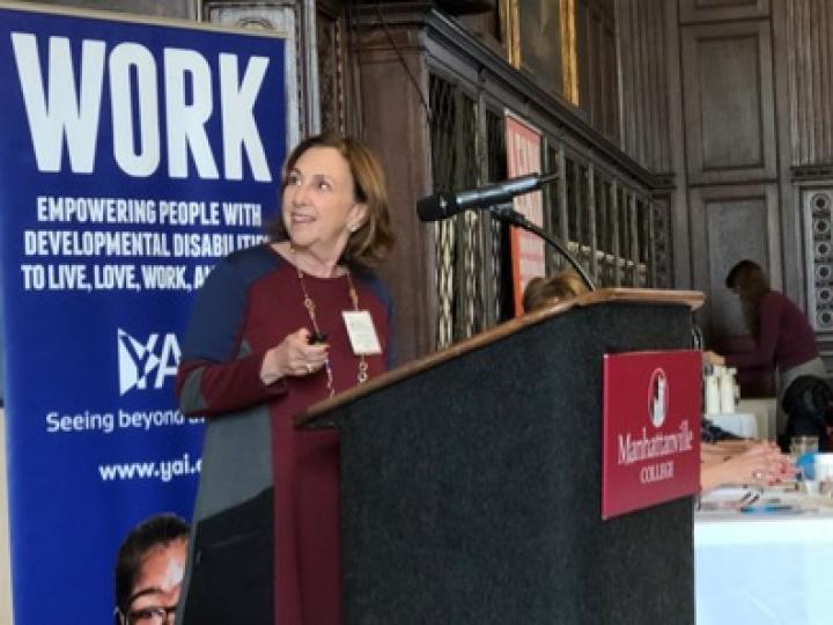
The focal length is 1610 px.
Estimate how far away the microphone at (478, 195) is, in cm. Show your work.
Opposite edges: (416, 209), (558, 178)
Real span across the view ≈ 22.7 cm
Span in pixels = √((558 - 416)² + (209 - 178)²) = 145 px
Depth = focal length · real span / span in pixels = 1610 · 22.7 / 145 = 252.0 cm
